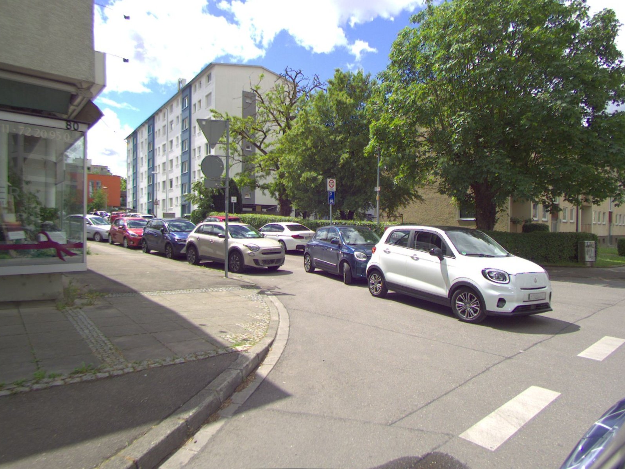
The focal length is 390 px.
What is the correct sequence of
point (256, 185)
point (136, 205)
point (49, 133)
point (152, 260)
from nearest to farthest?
1. point (49, 133)
2. point (152, 260)
3. point (256, 185)
4. point (136, 205)

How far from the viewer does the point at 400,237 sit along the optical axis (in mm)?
8682

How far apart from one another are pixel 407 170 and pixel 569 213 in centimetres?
2052

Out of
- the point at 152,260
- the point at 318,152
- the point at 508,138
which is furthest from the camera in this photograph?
the point at 318,152

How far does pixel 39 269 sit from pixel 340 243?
7.21 m

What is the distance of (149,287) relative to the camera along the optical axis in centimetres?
784

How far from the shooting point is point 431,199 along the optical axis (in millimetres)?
29084

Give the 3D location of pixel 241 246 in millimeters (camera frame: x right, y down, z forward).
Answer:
(-2216, 341, 11923)

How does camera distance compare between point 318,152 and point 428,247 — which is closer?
point 428,247

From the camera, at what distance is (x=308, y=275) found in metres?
11.6

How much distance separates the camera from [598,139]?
14.5m

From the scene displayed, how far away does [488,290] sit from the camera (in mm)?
6249

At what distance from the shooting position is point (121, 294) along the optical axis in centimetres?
703

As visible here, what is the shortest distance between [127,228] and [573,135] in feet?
63.1

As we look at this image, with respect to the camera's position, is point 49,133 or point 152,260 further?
point 152,260

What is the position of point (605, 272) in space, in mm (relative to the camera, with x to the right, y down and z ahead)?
(10692, 1352, 14664)

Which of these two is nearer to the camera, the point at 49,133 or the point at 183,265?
the point at 49,133

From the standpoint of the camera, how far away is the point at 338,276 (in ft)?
37.3

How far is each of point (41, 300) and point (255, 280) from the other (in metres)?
5.12

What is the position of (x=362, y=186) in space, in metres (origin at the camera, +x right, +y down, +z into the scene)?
(3.00, -2.77, 23.51)

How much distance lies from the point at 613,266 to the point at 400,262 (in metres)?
13.5

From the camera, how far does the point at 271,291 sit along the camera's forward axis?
8.71 meters

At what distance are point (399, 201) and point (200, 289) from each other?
22296 millimetres
